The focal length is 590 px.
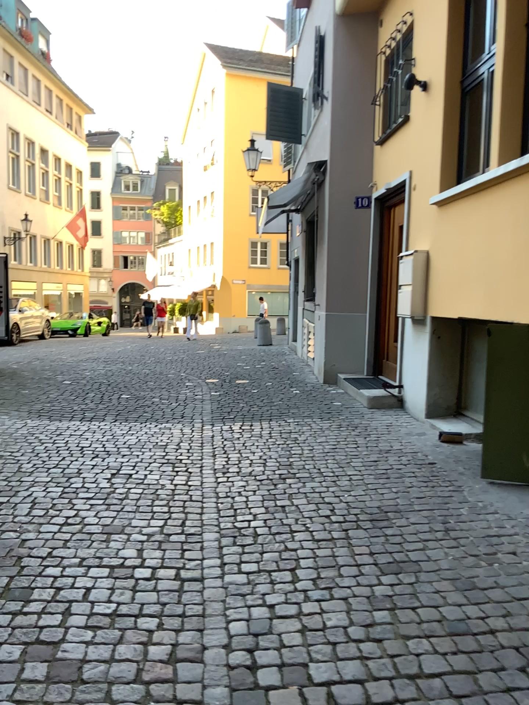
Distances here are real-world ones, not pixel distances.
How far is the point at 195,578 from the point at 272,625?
0.49 meters

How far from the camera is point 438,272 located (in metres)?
4.90

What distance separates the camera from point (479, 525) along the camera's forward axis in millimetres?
3152

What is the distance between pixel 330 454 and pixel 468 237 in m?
2.00

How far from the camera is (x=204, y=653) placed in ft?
6.82

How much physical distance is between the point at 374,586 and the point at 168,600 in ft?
2.89

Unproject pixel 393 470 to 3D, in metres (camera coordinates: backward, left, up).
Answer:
(-4.14, -0.92, -0.89)

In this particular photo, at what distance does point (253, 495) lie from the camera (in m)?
3.69

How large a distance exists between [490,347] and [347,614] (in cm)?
222

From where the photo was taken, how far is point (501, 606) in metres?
2.36

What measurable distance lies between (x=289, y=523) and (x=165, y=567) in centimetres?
80

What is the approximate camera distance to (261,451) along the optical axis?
4727 millimetres

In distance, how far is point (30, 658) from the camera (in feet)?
6.54

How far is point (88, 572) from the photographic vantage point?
2.61 metres

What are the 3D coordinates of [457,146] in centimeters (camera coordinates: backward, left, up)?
(-458, -152, 156)

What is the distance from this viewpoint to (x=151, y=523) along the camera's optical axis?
3.21 m

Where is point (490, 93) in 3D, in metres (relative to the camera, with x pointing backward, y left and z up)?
(-4.22, -1.64, 1.81)

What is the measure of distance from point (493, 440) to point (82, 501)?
2632 mm
